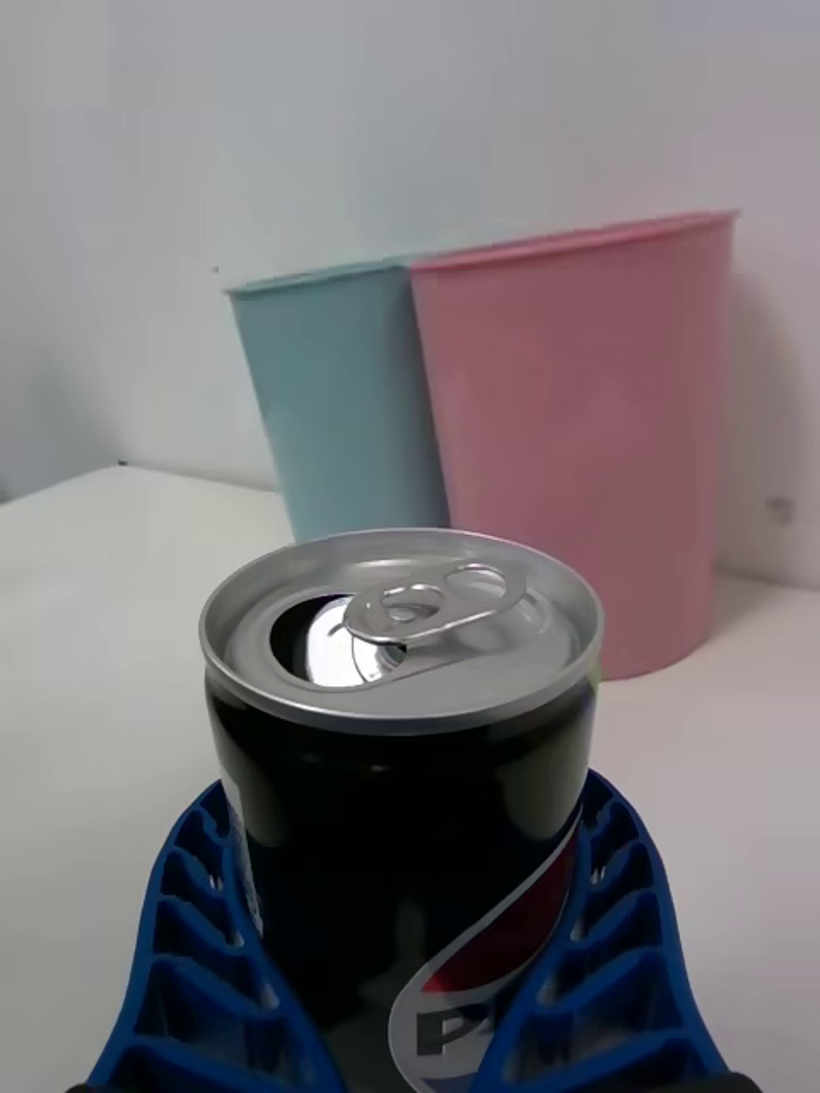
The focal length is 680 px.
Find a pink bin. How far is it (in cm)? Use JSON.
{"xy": [593, 403], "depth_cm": 30.0}
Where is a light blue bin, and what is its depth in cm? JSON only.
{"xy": [340, 385], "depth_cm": 40.7}
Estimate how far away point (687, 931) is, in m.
0.233
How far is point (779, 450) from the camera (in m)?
0.395
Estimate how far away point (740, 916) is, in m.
0.234
